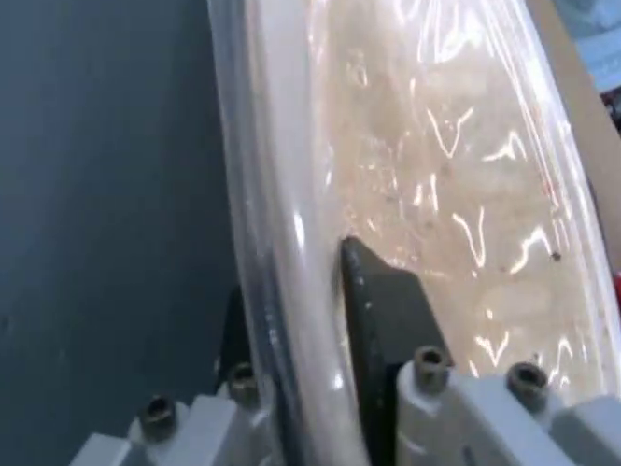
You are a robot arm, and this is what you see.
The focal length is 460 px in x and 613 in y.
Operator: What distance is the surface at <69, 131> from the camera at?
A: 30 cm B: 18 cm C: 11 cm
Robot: C
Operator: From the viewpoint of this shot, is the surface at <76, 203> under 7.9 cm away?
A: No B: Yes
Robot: A
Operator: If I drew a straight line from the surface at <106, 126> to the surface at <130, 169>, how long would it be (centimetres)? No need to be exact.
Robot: 1 cm
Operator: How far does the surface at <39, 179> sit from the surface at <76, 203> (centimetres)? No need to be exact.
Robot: 1 cm
